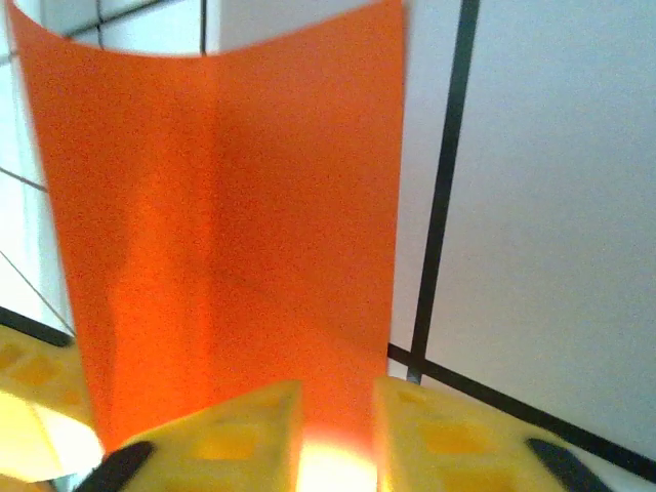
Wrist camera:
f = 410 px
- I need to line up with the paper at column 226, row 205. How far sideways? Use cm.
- Left: 3.8 cm
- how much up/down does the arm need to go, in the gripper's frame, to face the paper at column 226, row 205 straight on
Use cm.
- Up: 2.3 cm
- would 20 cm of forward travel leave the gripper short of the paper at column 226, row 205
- No
